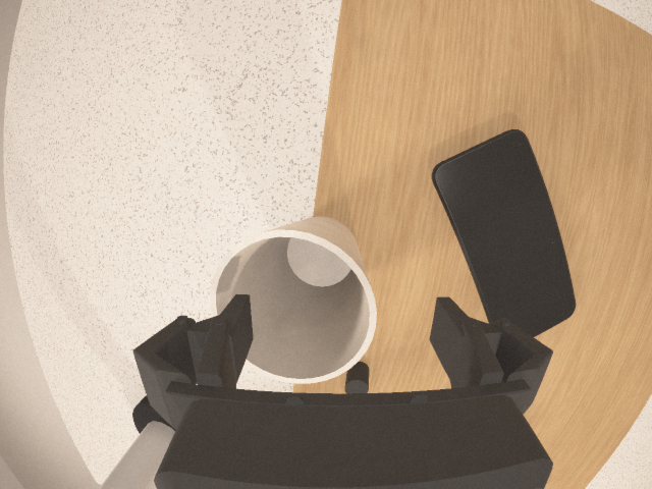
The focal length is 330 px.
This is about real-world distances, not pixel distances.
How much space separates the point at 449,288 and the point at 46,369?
52.6 cm

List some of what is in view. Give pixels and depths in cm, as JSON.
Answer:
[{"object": "phone", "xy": [507, 231], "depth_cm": 20.8}, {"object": "cap", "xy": [358, 379], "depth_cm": 23.3}, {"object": "cup", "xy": [301, 300], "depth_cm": 21.9}]

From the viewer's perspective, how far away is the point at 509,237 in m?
0.209

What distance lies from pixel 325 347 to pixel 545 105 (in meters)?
0.221

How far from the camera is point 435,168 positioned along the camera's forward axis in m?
0.206

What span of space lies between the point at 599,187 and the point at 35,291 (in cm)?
59.2

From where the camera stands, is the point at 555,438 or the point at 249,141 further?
the point at 555,438

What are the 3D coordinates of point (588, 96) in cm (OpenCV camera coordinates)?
(19.8, -11.2, 18.0)

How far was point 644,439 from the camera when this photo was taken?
24.7 centimetres

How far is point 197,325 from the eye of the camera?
0.386ft

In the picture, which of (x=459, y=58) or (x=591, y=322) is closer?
(x=459, y=58)

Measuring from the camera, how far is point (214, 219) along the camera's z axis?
0.243m

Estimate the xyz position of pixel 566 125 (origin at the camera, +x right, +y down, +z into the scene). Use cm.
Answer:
(17.6, -8.7, 18.9)

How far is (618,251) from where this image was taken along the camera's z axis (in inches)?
8.03

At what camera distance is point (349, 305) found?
0.193 meters

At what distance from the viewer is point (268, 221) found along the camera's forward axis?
238 mm

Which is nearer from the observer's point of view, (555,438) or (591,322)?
(591,322)

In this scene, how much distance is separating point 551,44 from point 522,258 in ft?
0.535
